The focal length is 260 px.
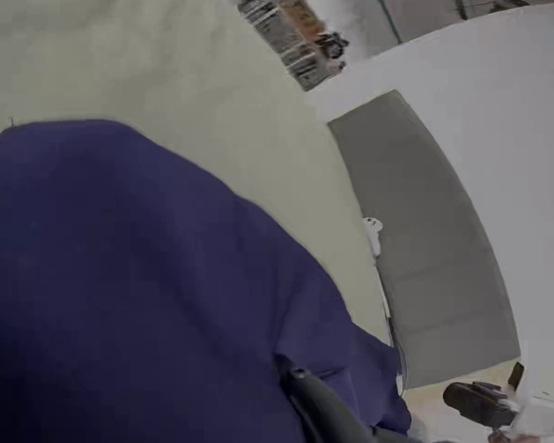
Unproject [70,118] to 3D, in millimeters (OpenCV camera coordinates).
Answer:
(-121, -68, 118)

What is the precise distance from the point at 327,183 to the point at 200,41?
39.1 cm

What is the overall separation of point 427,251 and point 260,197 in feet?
2.038

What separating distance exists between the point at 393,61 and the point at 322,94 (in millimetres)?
440

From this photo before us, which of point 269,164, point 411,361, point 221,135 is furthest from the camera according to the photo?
point 411,361

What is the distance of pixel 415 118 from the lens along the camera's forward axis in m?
0.873

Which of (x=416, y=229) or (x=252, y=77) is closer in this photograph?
(x=252, y=77)

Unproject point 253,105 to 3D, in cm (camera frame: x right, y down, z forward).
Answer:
(-3.3, -18.8, 40.0)

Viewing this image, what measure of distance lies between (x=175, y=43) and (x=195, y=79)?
0.069 metres

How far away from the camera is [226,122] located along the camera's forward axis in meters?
0.291

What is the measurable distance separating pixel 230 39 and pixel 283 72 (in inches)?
16.50

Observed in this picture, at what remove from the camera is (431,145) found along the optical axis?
2.618ft

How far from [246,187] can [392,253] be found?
2.076ft

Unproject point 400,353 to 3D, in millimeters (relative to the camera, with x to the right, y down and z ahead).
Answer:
(358, 350, 619)

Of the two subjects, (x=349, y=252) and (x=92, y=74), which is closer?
(x=92, y=74)

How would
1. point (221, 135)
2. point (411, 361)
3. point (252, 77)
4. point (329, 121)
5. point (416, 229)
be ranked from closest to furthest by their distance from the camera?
1. point (221, 135)
2. point (252, 77)
3. point (411, 361)
4. point (416, 229)
5. point (329, 121)

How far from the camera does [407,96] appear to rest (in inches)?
39.48

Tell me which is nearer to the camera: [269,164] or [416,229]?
[269,164]

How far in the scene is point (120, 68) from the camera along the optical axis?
170 millimetres

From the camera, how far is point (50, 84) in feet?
0.360

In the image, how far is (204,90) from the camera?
278mm

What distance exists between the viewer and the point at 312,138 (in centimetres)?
67.2

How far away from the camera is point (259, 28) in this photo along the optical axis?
13.526 feet
